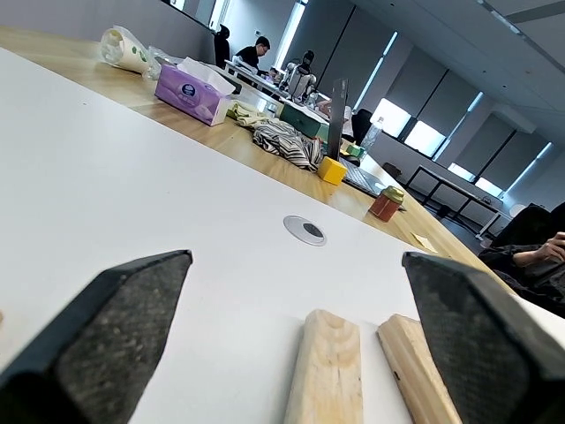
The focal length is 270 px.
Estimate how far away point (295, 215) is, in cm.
36.9
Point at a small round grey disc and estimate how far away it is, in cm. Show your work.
Pixel: (301, 227)
Edges: (285, 218), (324, 244)
Size in the image = √((324 - 285)² + (244 - 218)²) = 47 px
Real size ≈ 6.1 cm
Distance = focal length · real size / size in the image = 270 · 6.1 / 47 = 35.0 cm
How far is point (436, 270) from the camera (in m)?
0.075
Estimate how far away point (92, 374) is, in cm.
5.1
